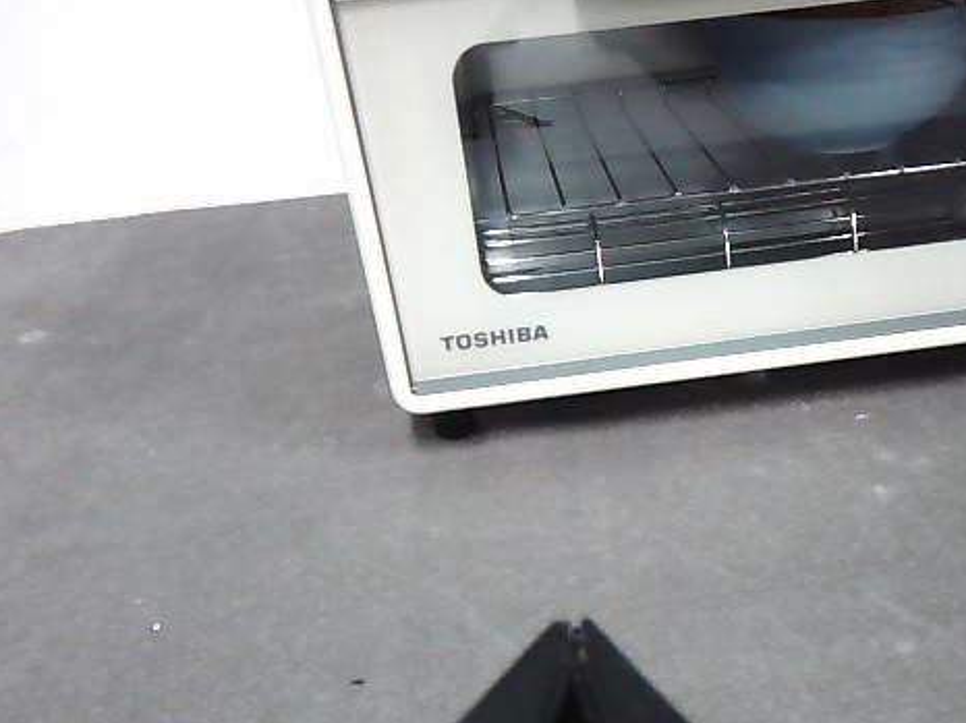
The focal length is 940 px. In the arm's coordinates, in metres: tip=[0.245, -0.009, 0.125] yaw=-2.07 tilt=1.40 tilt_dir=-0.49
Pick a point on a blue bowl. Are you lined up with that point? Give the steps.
Blue bowl: at (838, 83)
Where the gripper would land if it went straight down: below the picture
Gap right in the picture ≈ 0.094 m
Gap up in the picture ≈ 0.256 m
Picture right, in the arm's axes = (cos(yaw), sin(yaw)) = (cos(-2.07), sin(-2.07)) = (-0.479, -0.878)
Picture up, in the arm's axes = (-sin(yaw), cos(yaw)) = (0.878, -0.479)
Move = gap right × picture right + gap up × picture up = 0.094 × (-0.479, -0.878) + 0.256 × (0.878, -0.479) = (0.180, -0.205) m
Goal = tip + move = (0.245, -0.009) + (0.180, -0.205) = (0.425, -0.214) m
Length of the move = √(0.180² + (-0.205)²) = 0.273 m
Lined up (within 0.02 m)? 0.273 ≥ 0.02, so no
